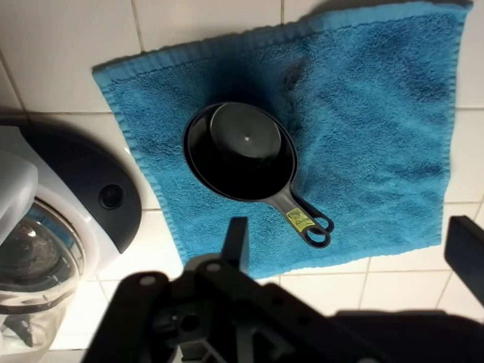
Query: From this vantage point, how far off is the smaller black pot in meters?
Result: Approx. 0.337 m
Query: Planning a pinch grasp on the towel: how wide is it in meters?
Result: Approx. 0.290 m
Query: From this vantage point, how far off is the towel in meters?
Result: Approx. 0.305 m
